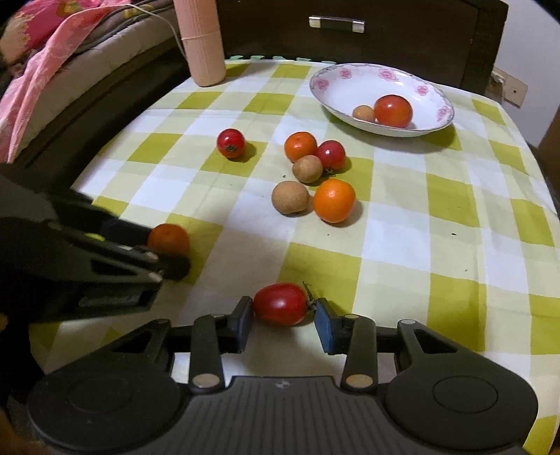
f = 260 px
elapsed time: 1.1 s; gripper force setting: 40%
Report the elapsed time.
The elapsed time is 1.1 s.
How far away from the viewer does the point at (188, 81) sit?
Looks like 37 centimeters.
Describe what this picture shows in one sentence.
Black robotic grippers reach over a table with a green and white checked cloth, where small red, orange and brown round fruits or vegetables lie loose and in a white floral bowl.
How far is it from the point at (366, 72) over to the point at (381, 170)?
Looks like 19 centimeters.
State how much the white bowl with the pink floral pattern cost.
The photo can't show what the bowl cost, so I can't tell.
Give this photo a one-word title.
Harvest
